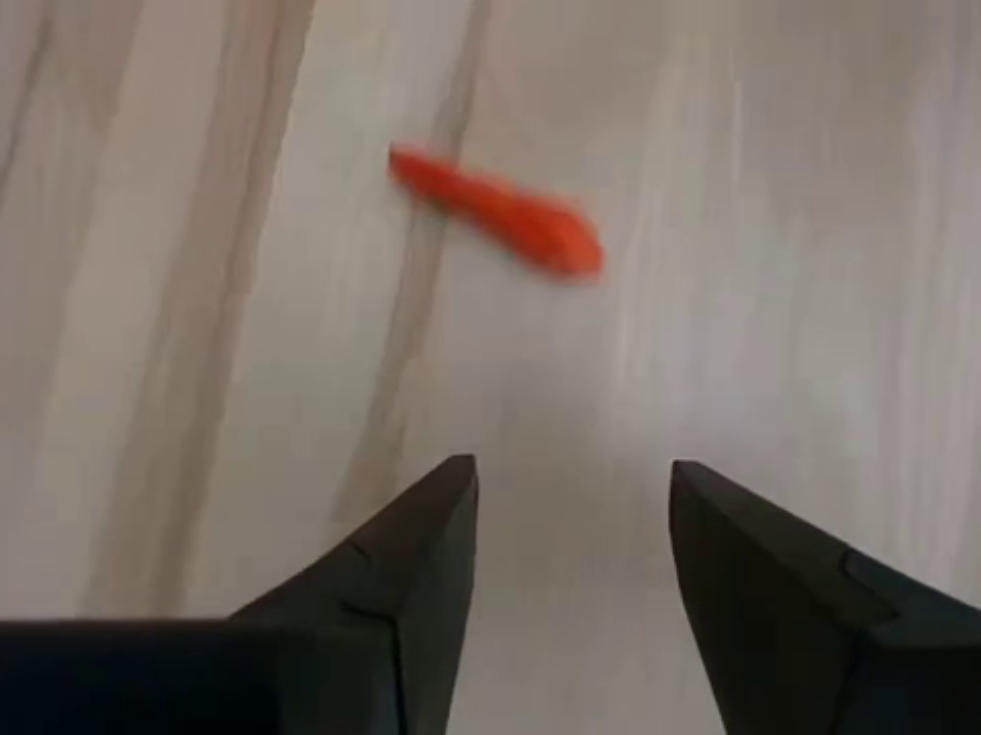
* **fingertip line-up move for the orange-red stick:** Left 6 mm, then up 32 mm
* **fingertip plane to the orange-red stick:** 65 mm
